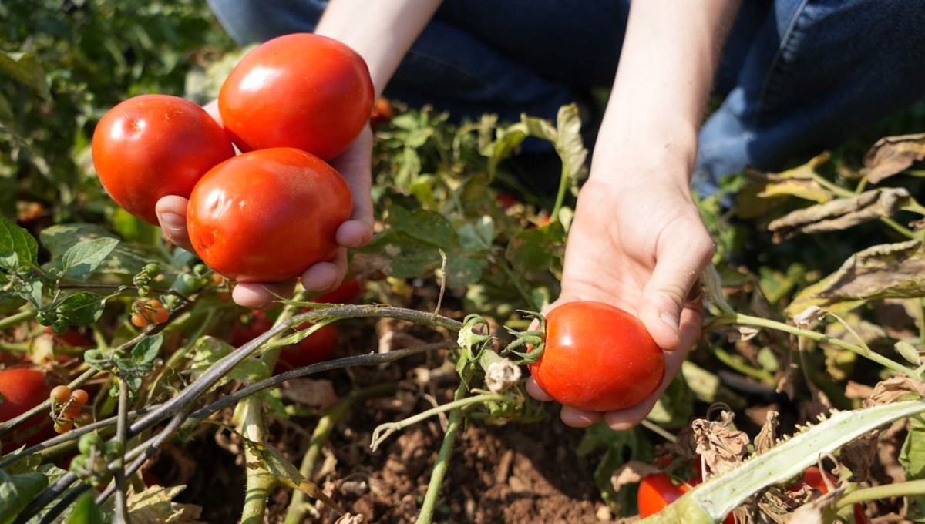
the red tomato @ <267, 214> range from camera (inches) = 17.0
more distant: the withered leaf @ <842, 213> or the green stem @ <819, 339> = withered leaf
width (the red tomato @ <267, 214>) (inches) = 2.6
